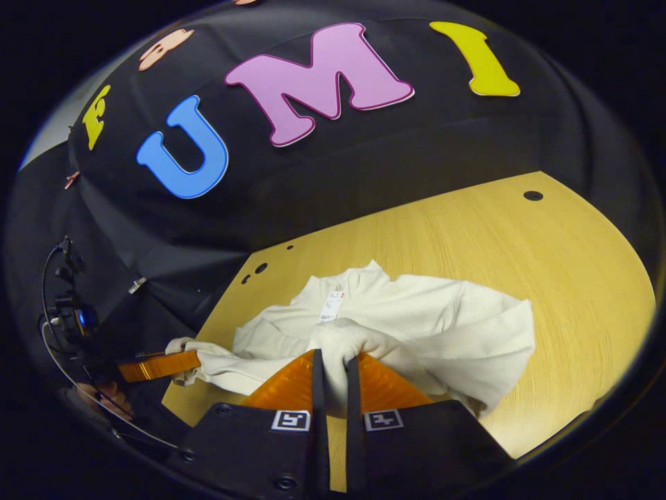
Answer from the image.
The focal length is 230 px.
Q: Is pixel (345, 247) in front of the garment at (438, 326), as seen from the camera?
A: No.
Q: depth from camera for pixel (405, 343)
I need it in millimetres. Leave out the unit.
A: 275
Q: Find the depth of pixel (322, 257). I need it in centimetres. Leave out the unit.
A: 58.7
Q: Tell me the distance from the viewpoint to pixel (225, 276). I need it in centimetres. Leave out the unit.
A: 75.2
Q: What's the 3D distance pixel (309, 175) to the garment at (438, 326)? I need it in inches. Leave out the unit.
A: 16.9
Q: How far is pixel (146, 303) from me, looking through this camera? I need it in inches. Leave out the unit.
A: 26.3
